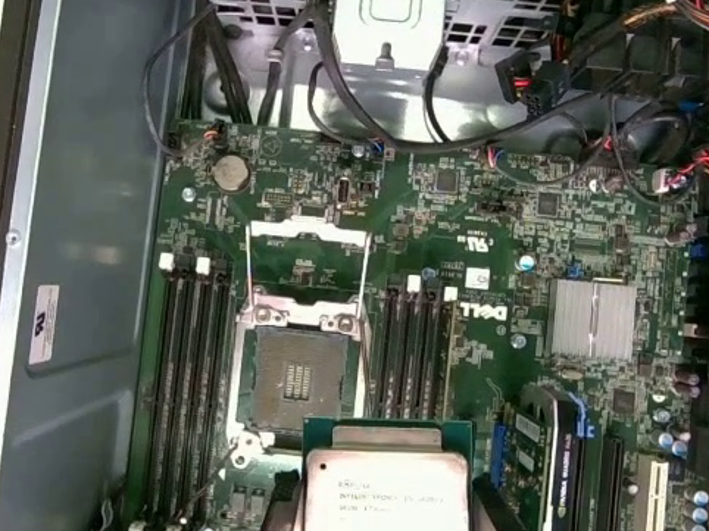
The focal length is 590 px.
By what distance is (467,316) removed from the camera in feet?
1.09

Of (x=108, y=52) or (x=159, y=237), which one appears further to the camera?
(x=159, y=237)

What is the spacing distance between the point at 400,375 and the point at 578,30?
19.3 centimetres

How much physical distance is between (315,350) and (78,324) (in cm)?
12.7

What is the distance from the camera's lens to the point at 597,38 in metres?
0.26

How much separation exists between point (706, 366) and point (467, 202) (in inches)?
6.32

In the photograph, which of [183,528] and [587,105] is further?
[587,105]

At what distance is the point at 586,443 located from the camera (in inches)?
12.75

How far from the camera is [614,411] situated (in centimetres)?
33.2

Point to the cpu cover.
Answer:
(308,230)

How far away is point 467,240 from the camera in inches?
13.16

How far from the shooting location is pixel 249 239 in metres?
0.33

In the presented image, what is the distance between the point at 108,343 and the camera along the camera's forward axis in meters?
0.28

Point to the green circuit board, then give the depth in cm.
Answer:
[490, 224], 33.5 cm

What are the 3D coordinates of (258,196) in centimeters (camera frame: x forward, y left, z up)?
(33.2, 5.5, 4.0)

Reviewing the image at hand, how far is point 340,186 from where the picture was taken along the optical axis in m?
0.32

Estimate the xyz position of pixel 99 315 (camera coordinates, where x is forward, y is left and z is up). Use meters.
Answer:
(0.268, 0.120, -0.024)

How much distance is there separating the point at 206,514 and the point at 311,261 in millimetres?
154

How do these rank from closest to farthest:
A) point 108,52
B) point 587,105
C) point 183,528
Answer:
point 108,52
point 183,528
point 587,105
